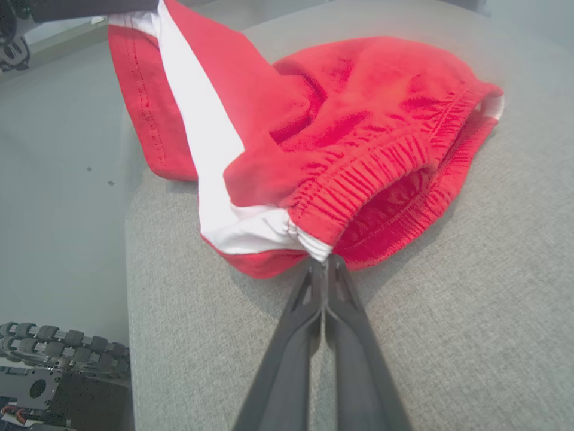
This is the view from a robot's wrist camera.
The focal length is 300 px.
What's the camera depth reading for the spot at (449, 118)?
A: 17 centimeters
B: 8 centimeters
A
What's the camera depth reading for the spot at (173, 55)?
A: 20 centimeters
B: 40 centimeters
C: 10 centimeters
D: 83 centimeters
A
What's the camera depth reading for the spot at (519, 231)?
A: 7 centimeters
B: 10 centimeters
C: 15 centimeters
C
